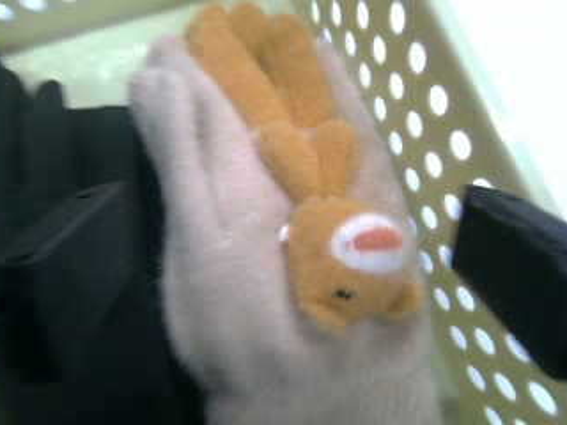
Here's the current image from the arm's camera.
Say the depth of the beige glove at (x=247, y=293). No need to be exact. Reply in plain English. Answer: 124mm or so.
Which is nearest the camera out of the point at (x=546, y=174) and the point at (x=553, y=238)? Reply in plain English. Answer: The point at (x=553, y=238) sits closer.
What's the depth to the point at (x=110, y=270)? No need to be exact. Reply in plain English. Answer: Its depth is about 88mm.
Going by depth from the camera, is the point at (x=9, y=280) the nearer one relative to the point at (x=247, y=216)? Answer: Yes
distance camera the point at (x=566, y=135)
No need to be exact. Reply in plain English. Answer: It's about 195mm away.
Q: distance between the point at (x=546, y=174) and the beige glove at (x=247, y=293)? No need to be exact. Reply in plain English. Answer: ~159mm
What's the length of the vector from the point at (x=247, y=216) to the point at (x=9, y=280)? No need to be exact. Reply in plain English. Answer: It comes to 84mm.
